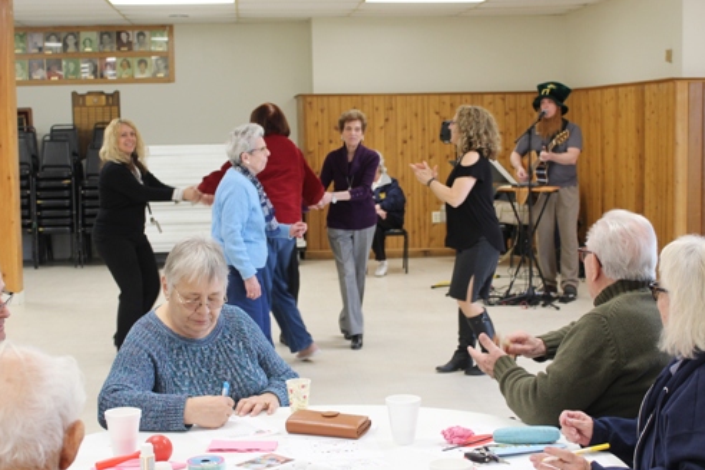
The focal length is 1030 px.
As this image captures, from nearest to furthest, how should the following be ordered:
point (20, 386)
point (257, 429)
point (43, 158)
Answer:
point (20, 386) → point (257, 429) → point (43, 158)

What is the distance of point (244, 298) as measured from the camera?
18.9 ft

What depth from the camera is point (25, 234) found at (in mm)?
12636

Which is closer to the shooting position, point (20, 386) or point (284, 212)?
point (20, 386)

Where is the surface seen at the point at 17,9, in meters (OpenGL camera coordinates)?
(-3.56, 2.40, -10.98)

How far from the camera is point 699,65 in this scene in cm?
937

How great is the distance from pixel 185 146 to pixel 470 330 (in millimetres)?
6954

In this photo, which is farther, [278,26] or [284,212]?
[278,26]

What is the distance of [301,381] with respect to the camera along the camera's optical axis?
301 centimetres

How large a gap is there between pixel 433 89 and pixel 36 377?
11.1 meters

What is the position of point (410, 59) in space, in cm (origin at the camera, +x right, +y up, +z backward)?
(70, 212, -1243)

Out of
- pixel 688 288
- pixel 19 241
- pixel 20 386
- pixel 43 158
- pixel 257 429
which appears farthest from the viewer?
pixel 43 158

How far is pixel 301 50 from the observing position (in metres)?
12.7

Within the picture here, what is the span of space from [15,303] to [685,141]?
6.28 meters

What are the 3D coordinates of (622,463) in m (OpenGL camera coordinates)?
(0.66, -0.56, -2.52)

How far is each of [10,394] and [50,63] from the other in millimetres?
11680

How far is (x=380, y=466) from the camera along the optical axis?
249 cm

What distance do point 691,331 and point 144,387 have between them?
1577 mm

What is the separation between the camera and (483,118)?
6.23 meters

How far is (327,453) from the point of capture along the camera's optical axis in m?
2.60

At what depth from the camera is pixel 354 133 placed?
7.22 metres

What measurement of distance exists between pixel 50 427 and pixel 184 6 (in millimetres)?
9960

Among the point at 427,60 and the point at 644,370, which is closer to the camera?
the point at 644,370
